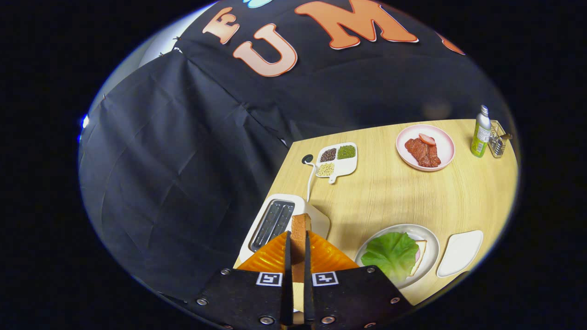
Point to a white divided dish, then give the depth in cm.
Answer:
(336,161), 52.6 cm

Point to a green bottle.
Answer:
[480, 133]

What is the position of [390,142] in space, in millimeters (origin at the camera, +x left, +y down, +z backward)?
(-345, -96, -459)

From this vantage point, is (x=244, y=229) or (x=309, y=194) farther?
(x=244, y=229)

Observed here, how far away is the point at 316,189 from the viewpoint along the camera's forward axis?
20.21 inches

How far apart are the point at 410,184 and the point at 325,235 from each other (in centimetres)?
28.1

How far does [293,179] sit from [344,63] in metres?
0.589

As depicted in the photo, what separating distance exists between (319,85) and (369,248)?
0.721 meters

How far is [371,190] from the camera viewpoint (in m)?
0.388

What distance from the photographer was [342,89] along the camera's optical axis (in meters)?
0.565

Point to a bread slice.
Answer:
(422, 252)

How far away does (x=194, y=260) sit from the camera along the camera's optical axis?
1.954ft

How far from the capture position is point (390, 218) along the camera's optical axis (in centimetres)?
29.9

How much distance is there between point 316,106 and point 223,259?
1.211 metres

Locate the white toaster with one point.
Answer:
(270, 221)

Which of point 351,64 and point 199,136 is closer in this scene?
point 351,64

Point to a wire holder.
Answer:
[497, 139]

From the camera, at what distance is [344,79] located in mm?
511

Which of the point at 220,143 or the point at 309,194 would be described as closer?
the point at 309,194

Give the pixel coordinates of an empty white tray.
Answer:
[460,252]

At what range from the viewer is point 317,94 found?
2.160ft

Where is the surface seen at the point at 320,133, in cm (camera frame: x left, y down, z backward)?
(-17.1, -22.7, -92.8)

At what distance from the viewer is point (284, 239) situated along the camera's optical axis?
122 millimetres
